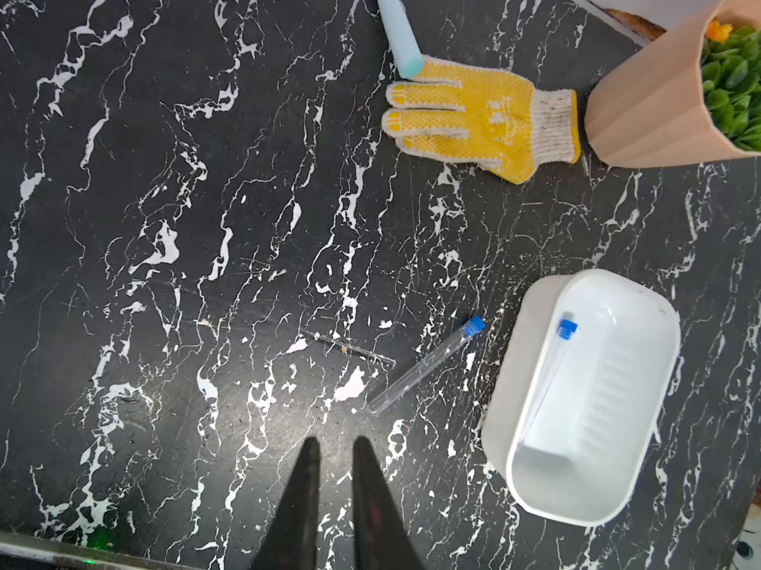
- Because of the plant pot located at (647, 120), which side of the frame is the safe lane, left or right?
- left
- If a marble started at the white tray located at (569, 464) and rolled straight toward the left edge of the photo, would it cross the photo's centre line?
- yes
